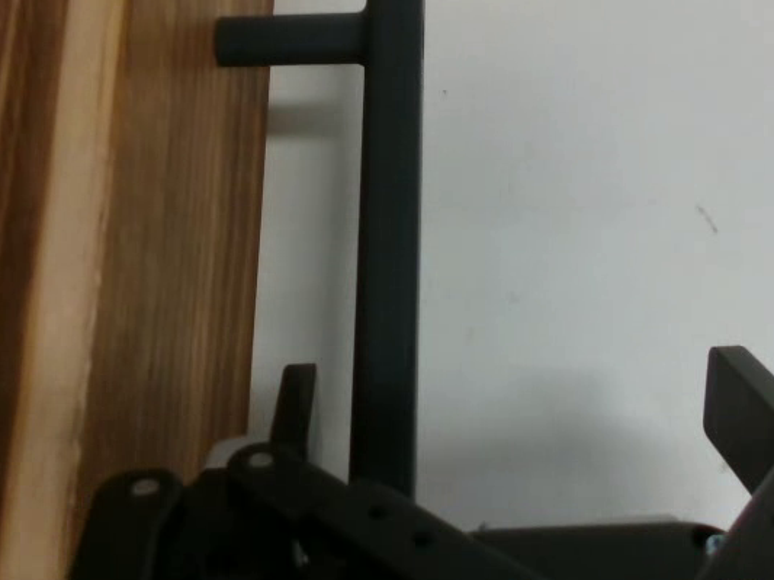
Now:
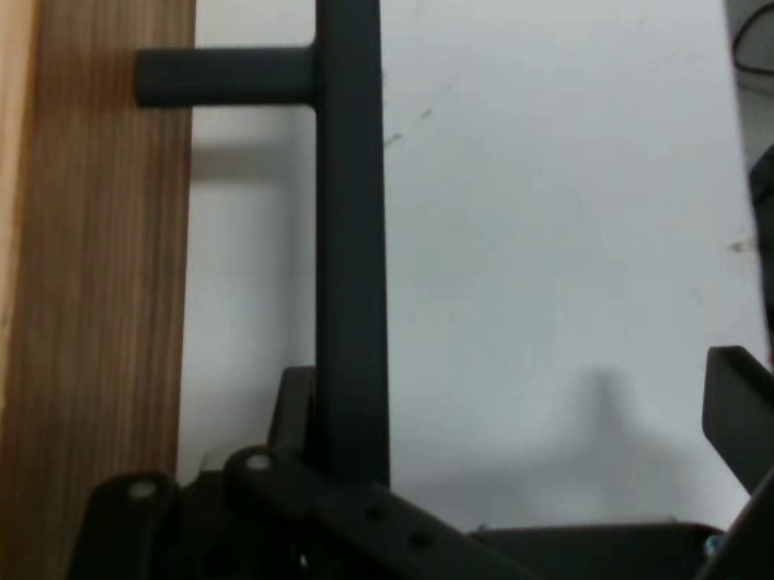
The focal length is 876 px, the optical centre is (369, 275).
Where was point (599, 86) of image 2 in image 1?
out of view
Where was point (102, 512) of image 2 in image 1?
on the gripper
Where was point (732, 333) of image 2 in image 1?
out of view
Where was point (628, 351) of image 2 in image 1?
out of view
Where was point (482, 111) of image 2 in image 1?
out of view
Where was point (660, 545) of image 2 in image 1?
on the gripper
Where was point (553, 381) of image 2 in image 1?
out of view
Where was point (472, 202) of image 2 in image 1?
out of view
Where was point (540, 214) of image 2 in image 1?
out of view
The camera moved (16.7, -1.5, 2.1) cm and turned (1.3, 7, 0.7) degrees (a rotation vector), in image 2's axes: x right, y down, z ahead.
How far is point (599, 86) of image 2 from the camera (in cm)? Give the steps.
In image 1: out of view, so can't triangulate
Depth ≈ 26.2 cm
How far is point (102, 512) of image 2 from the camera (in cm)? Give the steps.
In image 1: it moves with the camera, so can't triangulate
Depth ≈ 12.1 cm
